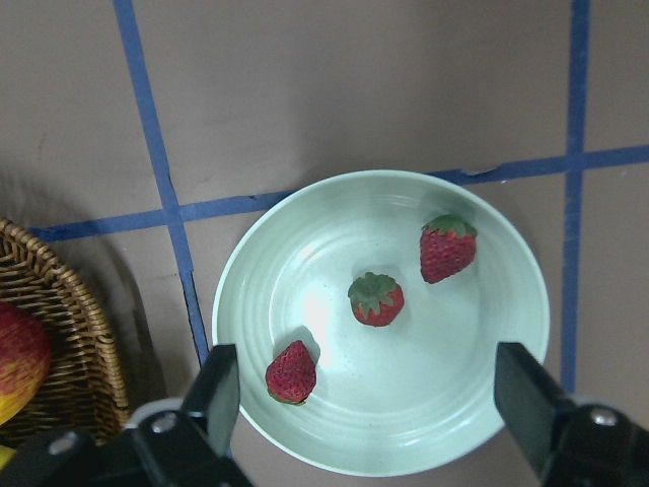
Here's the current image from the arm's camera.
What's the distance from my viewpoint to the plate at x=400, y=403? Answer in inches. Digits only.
12.2
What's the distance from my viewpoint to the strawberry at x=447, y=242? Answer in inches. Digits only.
9.9
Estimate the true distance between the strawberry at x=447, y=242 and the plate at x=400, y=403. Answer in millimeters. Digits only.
121
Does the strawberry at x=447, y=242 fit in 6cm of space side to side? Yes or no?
yes
